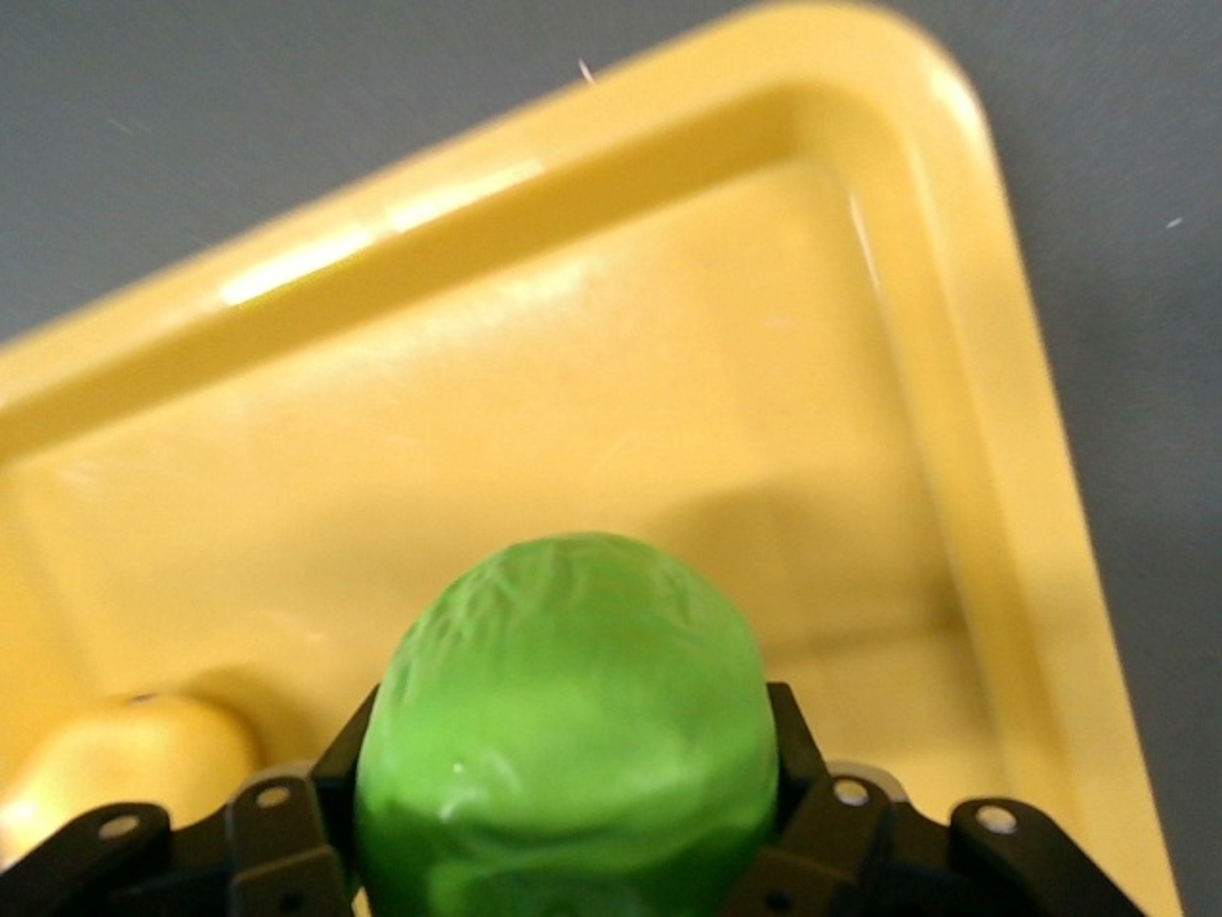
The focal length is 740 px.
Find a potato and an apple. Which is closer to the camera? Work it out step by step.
Potato: at (125, 765), depth ≈ 19.3 cm
Apple: at (568, 734), depth ≈ 10.3 cm
Comparison: 10.3 < 19.3
Closer to the camera: apple
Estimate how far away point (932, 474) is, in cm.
17.2
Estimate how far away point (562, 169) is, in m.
0.157
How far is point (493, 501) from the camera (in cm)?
19.9
